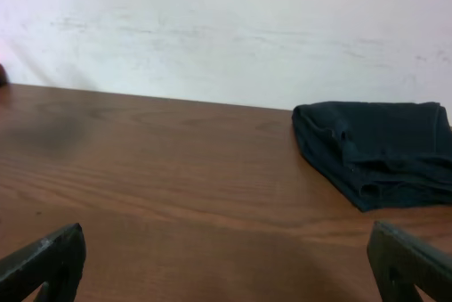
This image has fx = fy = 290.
the navy cloth at 383,147 horizontal side vs hand ... right
tool tip to the navy cloth at 383,147 along axis (cm) ... 31.9
